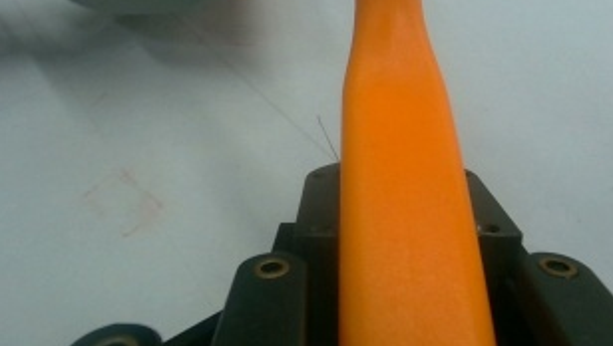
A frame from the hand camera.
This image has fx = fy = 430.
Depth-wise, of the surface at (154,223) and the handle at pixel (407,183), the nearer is the handle at pixel (407,183).
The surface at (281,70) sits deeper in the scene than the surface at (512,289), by 221mm.
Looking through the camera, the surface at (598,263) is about 176mm away.
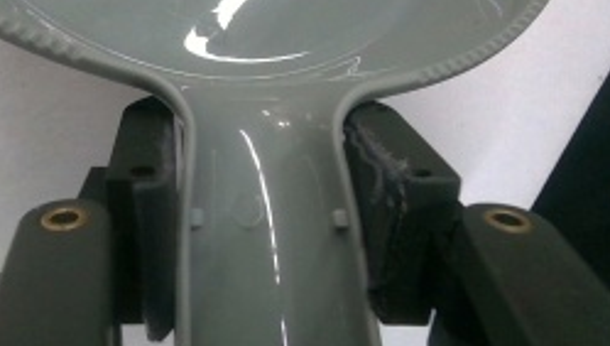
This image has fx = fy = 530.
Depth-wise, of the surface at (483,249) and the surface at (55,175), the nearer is the surface at (483,249).
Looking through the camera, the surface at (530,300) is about 67mm away.
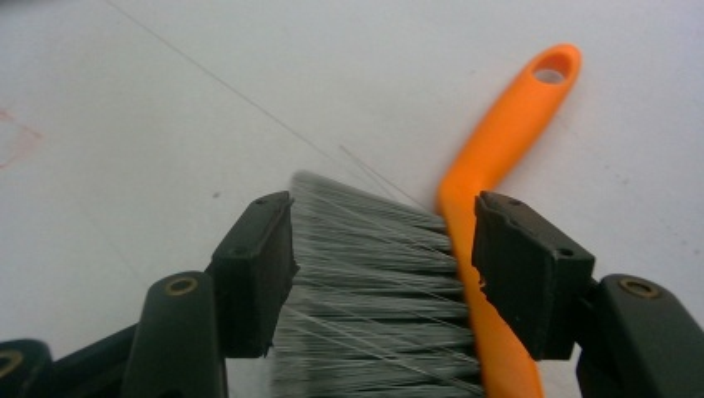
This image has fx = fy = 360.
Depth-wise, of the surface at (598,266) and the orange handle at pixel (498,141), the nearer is the surface at (598,266).
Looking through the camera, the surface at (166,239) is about 153mm away.
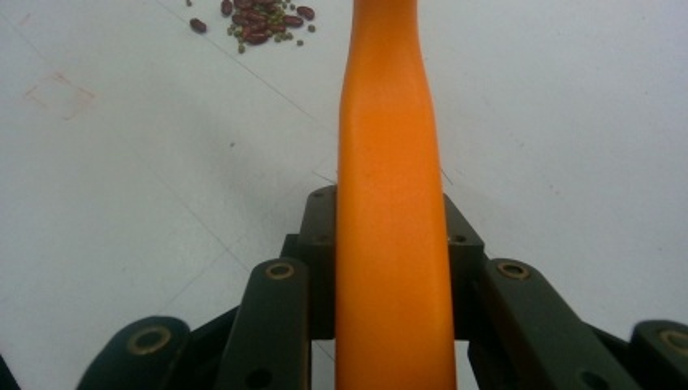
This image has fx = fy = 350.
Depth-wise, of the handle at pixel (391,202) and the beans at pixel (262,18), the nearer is the handle.
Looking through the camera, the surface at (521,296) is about 64mm away.
